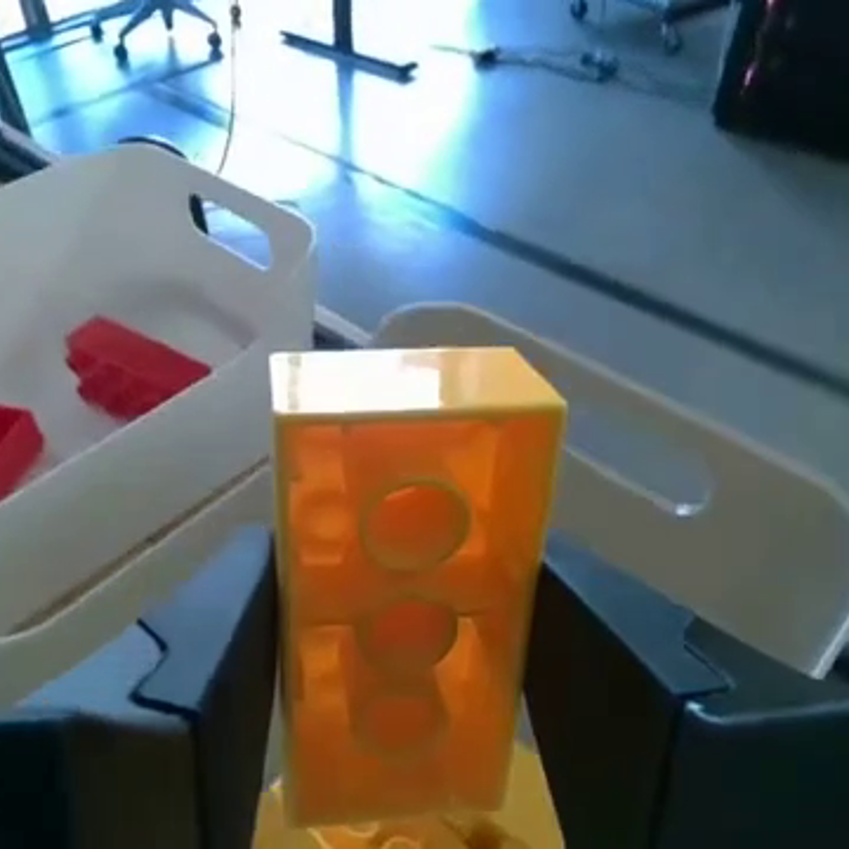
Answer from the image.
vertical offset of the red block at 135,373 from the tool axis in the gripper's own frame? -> 2.7 centimetres down
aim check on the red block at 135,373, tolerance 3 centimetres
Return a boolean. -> False
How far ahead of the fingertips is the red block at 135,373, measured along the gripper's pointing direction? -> ~18.3 centimetres
